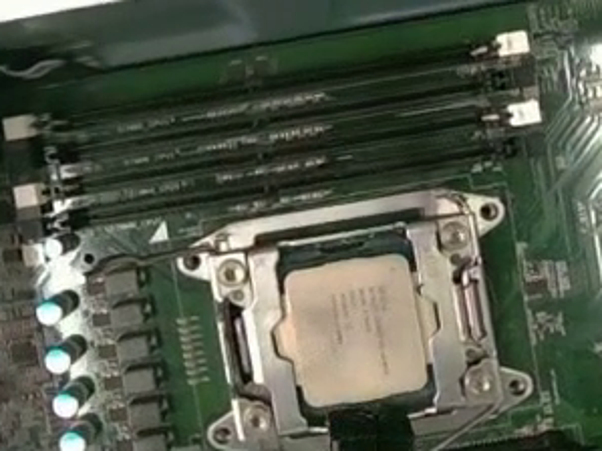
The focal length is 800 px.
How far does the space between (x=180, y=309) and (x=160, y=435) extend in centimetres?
3.9

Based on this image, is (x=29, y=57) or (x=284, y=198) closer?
(x=29, y=57)

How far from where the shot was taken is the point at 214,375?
25.9 centimetres

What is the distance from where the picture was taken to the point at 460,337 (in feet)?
0.82

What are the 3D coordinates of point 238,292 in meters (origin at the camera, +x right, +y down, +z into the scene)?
(-0.019, 0.020, 0.253)

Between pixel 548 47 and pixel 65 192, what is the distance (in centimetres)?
15.6

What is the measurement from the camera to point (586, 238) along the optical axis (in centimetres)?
25.0

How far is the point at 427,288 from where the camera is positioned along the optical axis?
24.6 centimetres

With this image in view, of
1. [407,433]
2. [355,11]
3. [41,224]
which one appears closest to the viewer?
[407,433]

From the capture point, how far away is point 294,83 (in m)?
0.24

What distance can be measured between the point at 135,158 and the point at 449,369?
116 millimetres

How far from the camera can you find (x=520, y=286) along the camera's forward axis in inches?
9.95

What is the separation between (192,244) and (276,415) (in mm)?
58

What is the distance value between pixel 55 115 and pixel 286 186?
0.247 ft

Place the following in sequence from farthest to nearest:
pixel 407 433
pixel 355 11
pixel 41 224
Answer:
pixel 41 224, pixel 355 11, pixel 407 433

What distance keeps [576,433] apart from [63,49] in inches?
7.71

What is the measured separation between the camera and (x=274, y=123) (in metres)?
0.25

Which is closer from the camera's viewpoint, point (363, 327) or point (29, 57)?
point (29, 57)

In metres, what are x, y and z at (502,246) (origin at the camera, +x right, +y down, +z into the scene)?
(0.063, 0.006, 0.251)

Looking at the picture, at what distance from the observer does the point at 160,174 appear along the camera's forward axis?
0.821 ft

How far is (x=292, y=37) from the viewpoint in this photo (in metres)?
0.24

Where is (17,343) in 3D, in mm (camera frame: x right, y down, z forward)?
(-89, 37, 260)

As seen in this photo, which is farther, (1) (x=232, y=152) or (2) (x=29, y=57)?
(1) (x=232, y=152)
